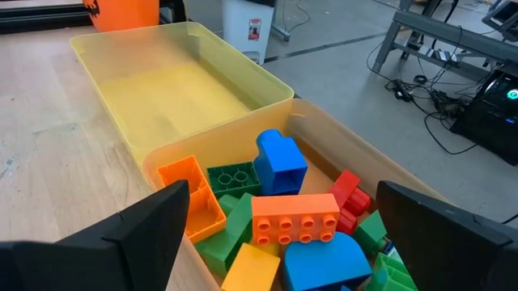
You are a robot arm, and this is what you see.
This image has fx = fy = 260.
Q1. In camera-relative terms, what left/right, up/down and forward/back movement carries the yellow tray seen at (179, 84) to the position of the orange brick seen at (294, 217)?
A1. right: 150 millimeters, then down: 148 millimeters, then back: 217 millimeters

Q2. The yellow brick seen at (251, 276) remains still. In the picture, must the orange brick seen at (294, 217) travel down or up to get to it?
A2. down

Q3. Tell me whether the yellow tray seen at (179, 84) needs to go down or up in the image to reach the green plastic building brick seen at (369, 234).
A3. down

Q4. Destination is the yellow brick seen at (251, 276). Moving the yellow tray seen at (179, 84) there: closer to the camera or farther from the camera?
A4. closer

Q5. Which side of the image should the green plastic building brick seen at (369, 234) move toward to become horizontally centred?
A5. left

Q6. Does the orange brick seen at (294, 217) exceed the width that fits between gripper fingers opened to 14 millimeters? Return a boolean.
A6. true

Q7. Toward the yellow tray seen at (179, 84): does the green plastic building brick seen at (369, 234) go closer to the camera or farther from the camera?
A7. farther

